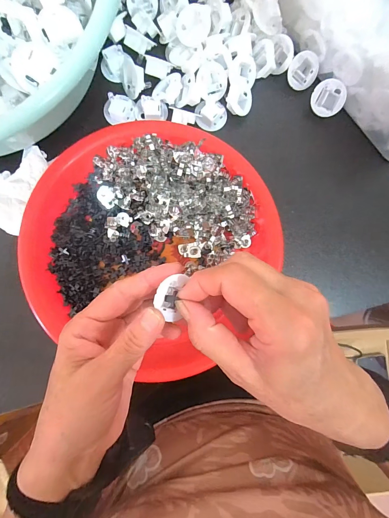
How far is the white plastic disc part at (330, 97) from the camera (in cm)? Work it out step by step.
Opposite edges: (328, 78), (328, 117)
Real span ≈ 4.0 cm
Span in pixels = 117 - 78 = 39 px
Focal length ≈ 280 px
Distance from the camera = focal length × real span / span in pixels = 280 × 4.0 / 39 = 28.7 cm
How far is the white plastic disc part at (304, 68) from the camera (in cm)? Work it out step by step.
Opposite edges: (302, 51), (302, 90)
Real span ≈ 4.1 cm
Span in pixels = 90 - 51 = 39 px
Distance from the camera = focal length × real span / span in pixels = 280 × 4.1 / 39 = 29.4 cm
